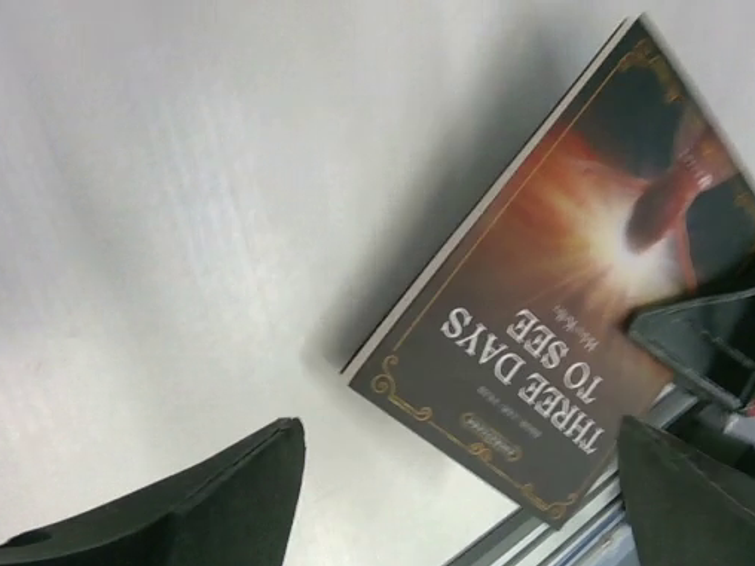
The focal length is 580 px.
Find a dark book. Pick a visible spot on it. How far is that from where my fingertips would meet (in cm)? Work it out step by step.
Where the fingertips would meet: at (458, 432), depth ~ 14.9 cm
Dark book: at (504, 360), depth ~ 26.4 cm
Ahead = object depth - fingertip depth = 26.4 - 14.9 = 11.5 cm
Right of the fingertips ~ 2.2 cm
Down from the fingertips ~ -1.8 cm
Distance = sqrt(ahead**2 + right**2 + down**2) = sqrt(11.5**2 + 2.2**2 + (-1.8)**2) = 11.8 cm
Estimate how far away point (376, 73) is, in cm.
22.9
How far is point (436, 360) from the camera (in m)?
0.251
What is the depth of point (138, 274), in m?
0.193
